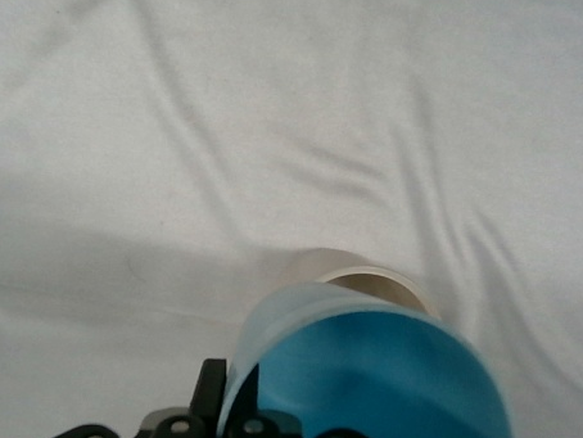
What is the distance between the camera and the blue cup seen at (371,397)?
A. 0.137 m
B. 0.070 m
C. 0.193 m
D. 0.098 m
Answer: C
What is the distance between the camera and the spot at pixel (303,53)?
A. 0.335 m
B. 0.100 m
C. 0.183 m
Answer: A
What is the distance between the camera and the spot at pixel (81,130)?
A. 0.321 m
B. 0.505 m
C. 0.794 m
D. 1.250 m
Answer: A
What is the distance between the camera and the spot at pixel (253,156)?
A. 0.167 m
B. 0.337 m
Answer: B
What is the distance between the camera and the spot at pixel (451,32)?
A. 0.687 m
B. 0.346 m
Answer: B
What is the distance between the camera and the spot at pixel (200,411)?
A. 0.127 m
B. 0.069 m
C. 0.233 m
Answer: A
